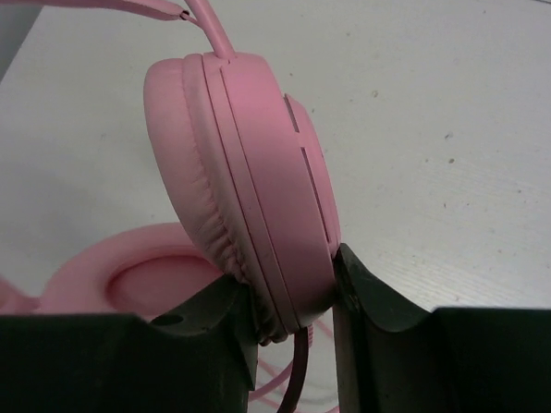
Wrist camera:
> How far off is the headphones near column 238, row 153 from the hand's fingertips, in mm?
About 62 mm straight-line.
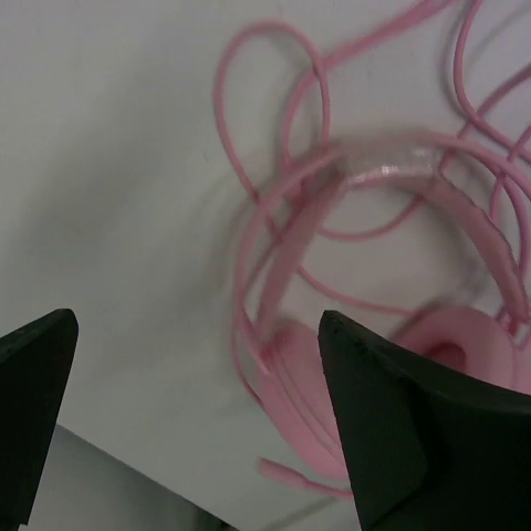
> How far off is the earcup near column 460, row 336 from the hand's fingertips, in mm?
About 215 mm straight-line.
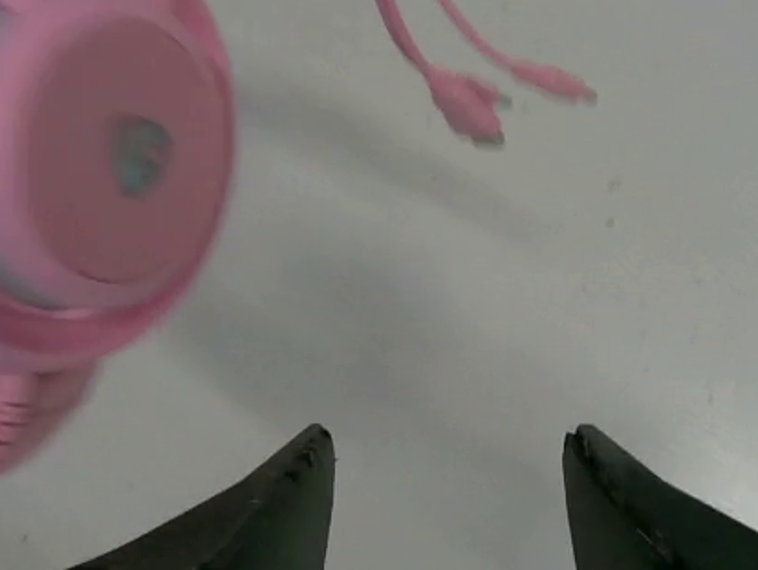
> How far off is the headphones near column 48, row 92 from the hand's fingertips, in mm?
About 97 mm straight-line.
